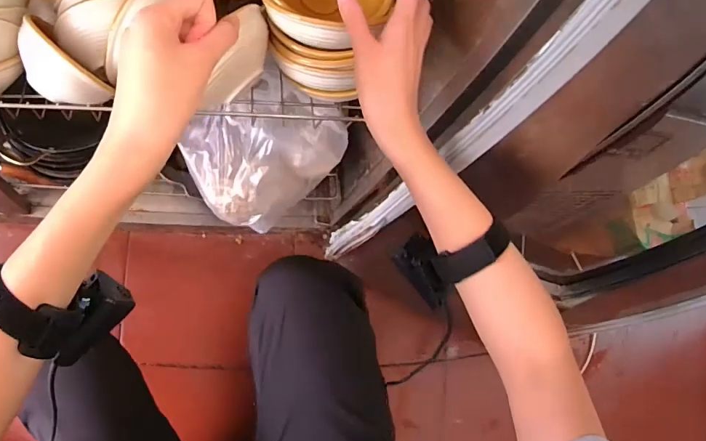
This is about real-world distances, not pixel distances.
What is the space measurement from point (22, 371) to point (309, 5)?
0.40 metres

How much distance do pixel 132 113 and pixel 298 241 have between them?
0.60 meters

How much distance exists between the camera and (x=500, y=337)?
0.32 m

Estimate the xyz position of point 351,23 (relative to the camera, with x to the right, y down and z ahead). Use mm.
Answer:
(5, -148, 320)

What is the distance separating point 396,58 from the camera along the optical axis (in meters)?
0.32

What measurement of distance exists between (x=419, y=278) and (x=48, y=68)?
0.38 meters

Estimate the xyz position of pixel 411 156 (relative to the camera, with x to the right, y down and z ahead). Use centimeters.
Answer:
(4.5, -4.6, 33.3)

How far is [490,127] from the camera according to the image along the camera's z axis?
1.047ft

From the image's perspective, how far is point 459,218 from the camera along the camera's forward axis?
1.109ft

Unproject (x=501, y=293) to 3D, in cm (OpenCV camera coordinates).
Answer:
(11.3, 5.5, 32.0)

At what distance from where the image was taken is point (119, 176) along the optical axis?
0.20 metres

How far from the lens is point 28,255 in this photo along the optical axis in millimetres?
184

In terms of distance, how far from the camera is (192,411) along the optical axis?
0.71 metres

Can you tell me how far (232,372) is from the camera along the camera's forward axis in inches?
28.99

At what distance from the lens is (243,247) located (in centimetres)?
78.6
